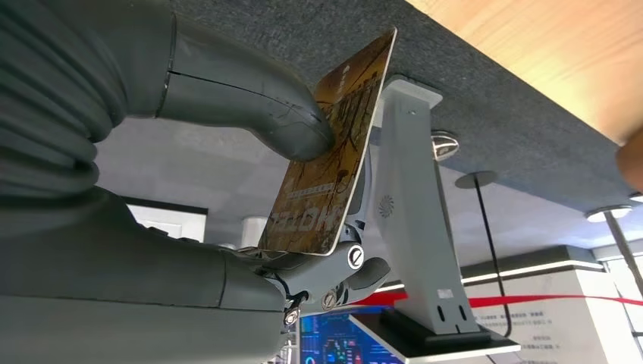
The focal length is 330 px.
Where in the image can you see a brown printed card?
(334, 152)

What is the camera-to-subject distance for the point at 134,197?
2.406 meters

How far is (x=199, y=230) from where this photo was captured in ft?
8.868
